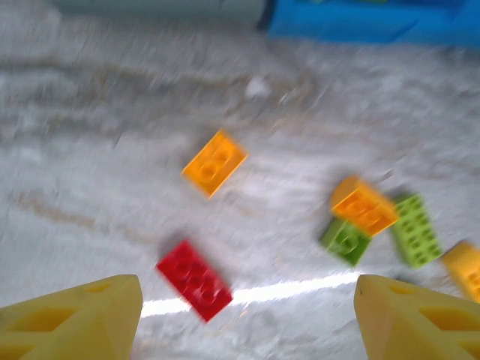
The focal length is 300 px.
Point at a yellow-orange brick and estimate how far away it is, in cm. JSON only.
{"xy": [460, 259], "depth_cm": 28.4}
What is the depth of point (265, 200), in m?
0.269
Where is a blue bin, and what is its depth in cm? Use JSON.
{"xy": [429, 22], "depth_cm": 22.6}
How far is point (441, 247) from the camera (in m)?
0.293
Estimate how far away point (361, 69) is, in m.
0.279
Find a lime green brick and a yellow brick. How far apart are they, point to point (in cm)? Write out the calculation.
Lime green brick: pixel (414, 232), depth ~ 26.7 cm
Yellow brick: pixel (355, 202), depth ~ 25.2 cm
Difference across the image ~ 6.7 cm
Depth difference = 26.7 - 25.2 = 1.5 cm
Total distance = sqrt(difference across the image**2 + depth difference**2) = sqrt(6.7**2 + 1.5**2) = 6.9 cm
